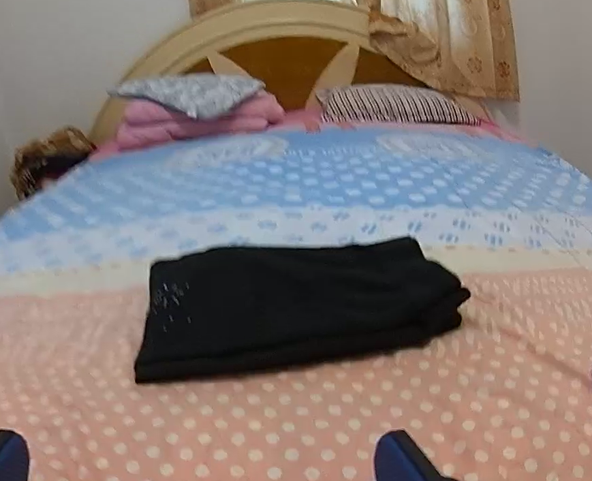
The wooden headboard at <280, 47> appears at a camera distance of 165 centimeters.
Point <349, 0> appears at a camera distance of 161 centimeters.
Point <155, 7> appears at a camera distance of 157 centimeters.
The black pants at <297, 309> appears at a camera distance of 36 centimeters.
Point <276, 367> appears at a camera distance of 31 centimeters.
